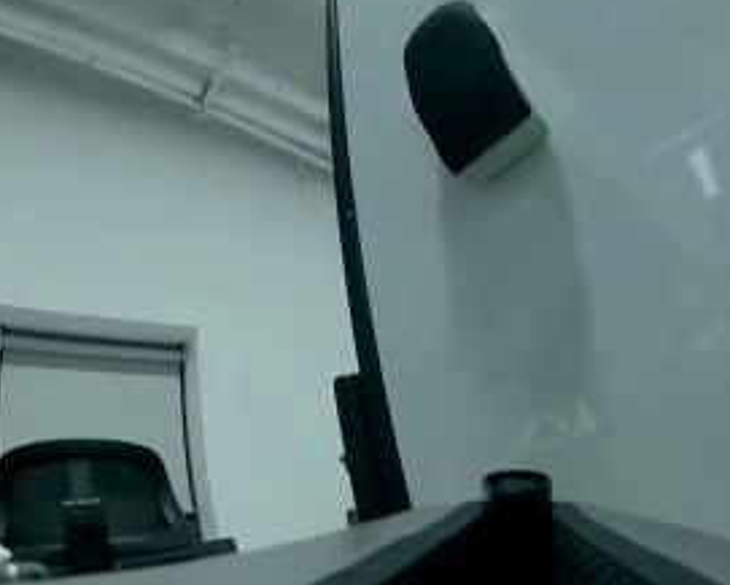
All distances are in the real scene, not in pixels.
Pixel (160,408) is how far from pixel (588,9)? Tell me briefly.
Straight-line distance, pixel (588,9) to pixel (160,408): 1.78 meters.

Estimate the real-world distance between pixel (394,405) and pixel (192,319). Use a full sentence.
The segment joining pixel (394,405) and pixel (192,319) has a length of 1.65 meters.

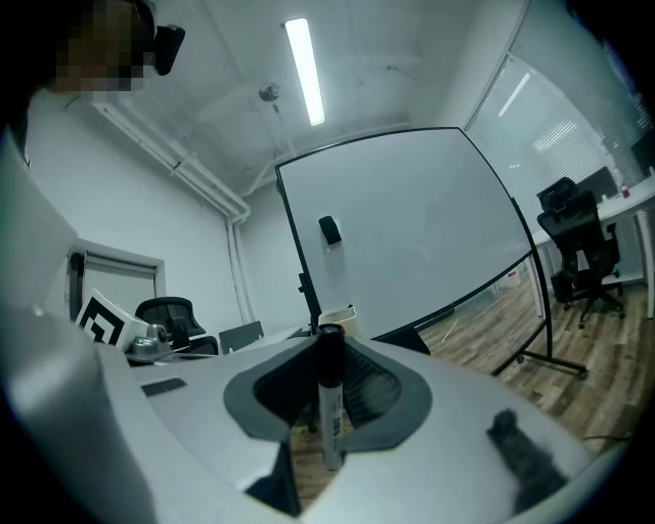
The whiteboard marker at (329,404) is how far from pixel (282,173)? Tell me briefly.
Straight-line distance, pixel (282,173) to the whiteboard marker at (329,404): 0.83 meters.

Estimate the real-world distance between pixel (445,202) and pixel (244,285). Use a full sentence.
The segment joining pixel (445,202) and pixel (244,285) has a length of 2.63 meters.

